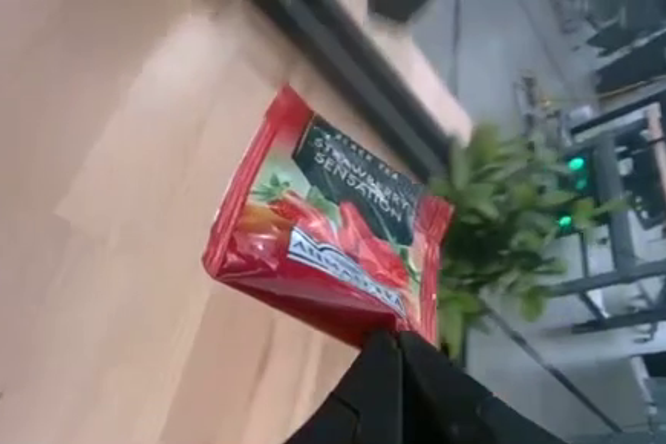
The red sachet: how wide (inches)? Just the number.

2.4

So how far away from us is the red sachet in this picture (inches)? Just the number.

4.8

